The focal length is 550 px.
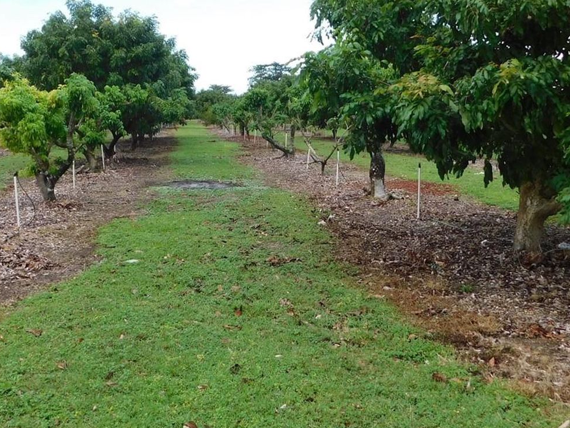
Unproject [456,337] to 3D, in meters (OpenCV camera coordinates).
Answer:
(1.63, 1.17, 5.66)

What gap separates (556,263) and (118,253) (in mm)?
6254

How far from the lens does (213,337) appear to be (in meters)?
5.42

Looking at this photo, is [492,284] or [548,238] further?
[548,238]

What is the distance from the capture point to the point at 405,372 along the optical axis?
490 cm

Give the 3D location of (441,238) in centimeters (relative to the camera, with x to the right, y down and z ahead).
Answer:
(260, 38, 970)

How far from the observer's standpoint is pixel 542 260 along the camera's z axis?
7.97 m

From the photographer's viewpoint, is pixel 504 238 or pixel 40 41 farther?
pixel 40 41

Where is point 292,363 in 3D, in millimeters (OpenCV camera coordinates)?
(43, 1275, 4941)

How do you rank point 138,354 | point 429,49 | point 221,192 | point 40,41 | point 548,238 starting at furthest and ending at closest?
point 40,41 > point 221,192 > point 548,238 > point 429,49 > point 138,354

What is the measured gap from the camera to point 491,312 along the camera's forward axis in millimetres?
6383

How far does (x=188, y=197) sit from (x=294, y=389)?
1013 cm

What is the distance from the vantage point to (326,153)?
103 ft

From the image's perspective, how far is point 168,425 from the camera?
3910 mm

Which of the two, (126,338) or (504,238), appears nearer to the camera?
(126,338)

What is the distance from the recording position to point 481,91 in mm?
5514

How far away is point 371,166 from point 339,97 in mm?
7300

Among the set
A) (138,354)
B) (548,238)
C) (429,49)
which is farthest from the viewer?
(548,238)

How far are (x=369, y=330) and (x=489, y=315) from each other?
1454 mm

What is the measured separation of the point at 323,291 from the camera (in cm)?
695

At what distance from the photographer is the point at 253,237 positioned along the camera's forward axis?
9.72 m

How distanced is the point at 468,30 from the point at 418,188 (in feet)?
20.1

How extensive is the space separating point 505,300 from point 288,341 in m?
2.84
